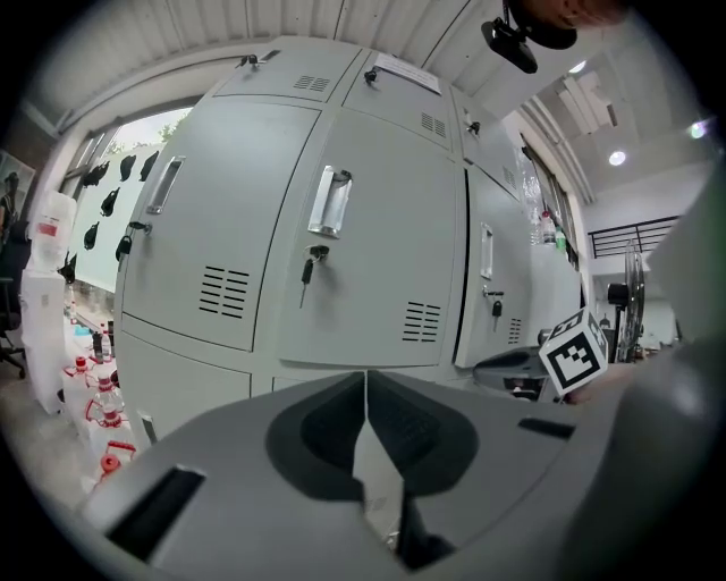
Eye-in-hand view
<question>Is pixel [302, 322] or is pixel [473, 260] the farther one from the camera?</question>
<answer>Pixel [473, 260].</answer>
<question>Is pixel [297, 200] or is pixel [388, 407] the farther one from the camera?</question>
<answer>Pixel [297, 200].</answer>
<question>Is pixel [296, 200] or is pixel [416, 143] the farther one from the camera?</question>
<answer>Pixel [416, 143].</answer>
<question>what depth is pixel [407, 397] at
(Unit: cm)</question>
<answer>7.2 cm.</answer>
<question>Work out how far pixel [388, 407] is from pixel [297, 200]. (Unit: cm)</question>
<answer>24.9 cm.</answer>
<question>Say how far pixel [473, 260] is from pixel [296, 200]. (Unit: cm)</question>
<answer>30.9 cm.</answer>
